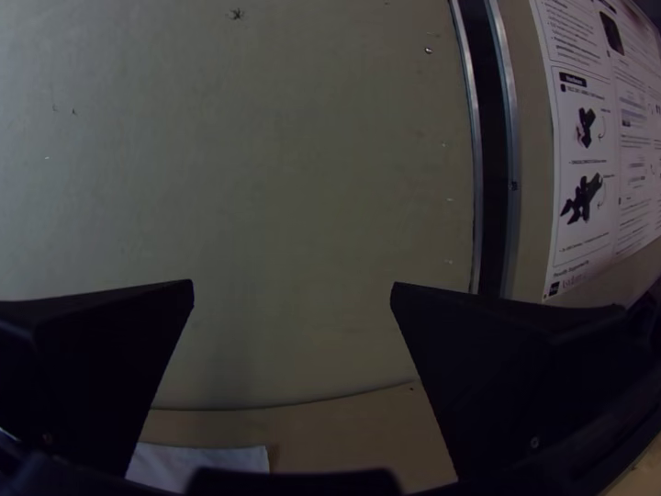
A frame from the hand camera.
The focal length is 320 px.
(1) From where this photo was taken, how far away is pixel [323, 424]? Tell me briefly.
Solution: Roughly 483 mm.
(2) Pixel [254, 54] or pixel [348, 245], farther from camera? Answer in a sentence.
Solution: My answer is pixel [348, 245].
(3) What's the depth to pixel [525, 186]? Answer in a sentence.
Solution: That's 508 mm.
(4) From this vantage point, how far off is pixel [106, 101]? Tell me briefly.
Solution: Estimated at 353 mm.
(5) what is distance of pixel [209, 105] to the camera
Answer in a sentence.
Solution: It's 391 mm away.
